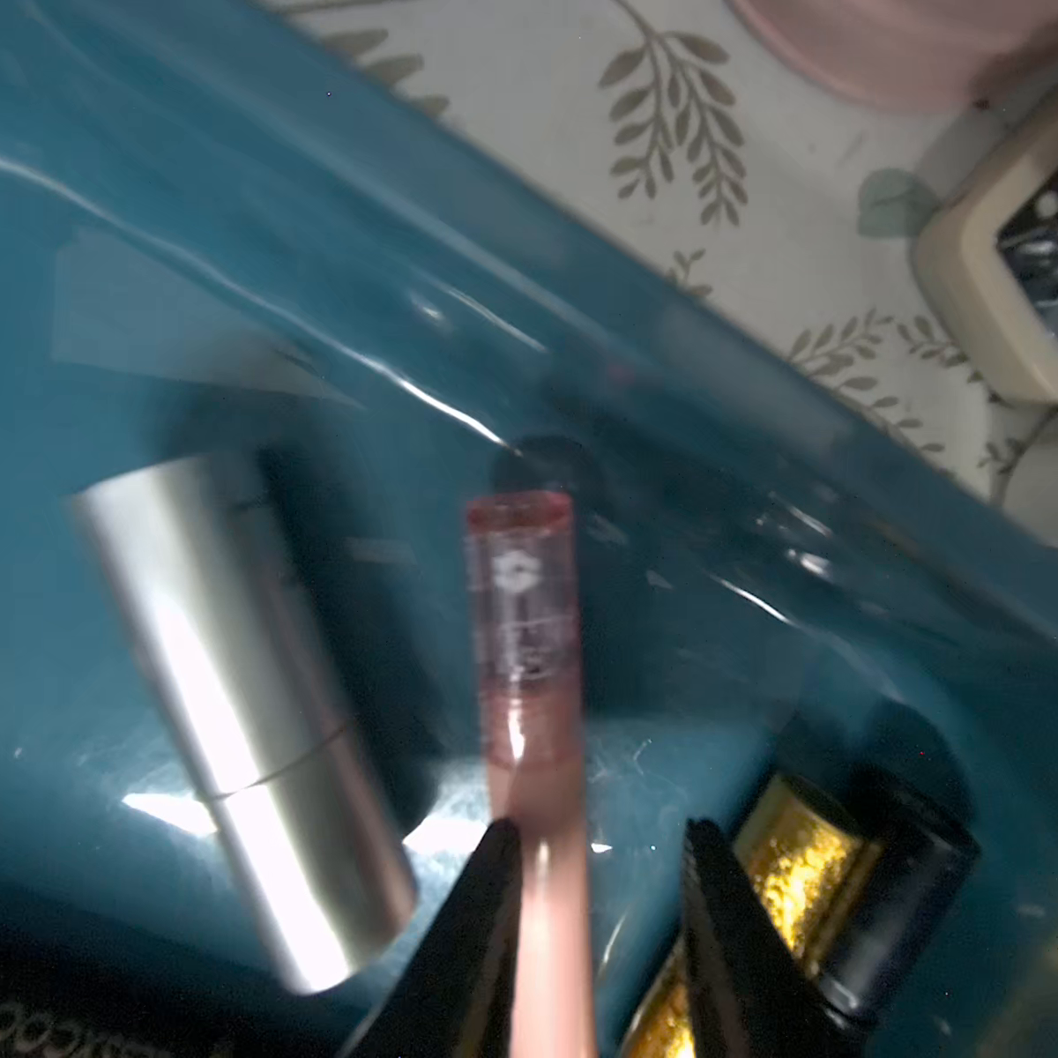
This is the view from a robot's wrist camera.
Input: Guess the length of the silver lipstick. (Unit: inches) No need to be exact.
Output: 3
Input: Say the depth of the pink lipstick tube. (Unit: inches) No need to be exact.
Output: 3
